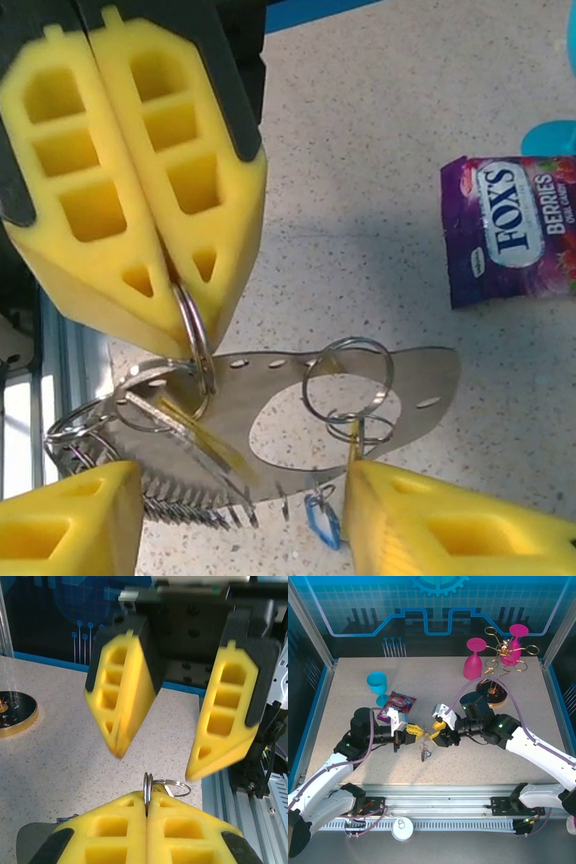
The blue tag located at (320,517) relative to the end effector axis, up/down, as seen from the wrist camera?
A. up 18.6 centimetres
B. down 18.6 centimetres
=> B. down 18.6 centimetres
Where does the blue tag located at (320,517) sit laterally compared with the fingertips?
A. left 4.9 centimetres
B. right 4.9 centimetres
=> B. right 4.9 centimetres
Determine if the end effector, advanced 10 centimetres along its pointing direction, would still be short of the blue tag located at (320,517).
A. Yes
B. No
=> A. Yes
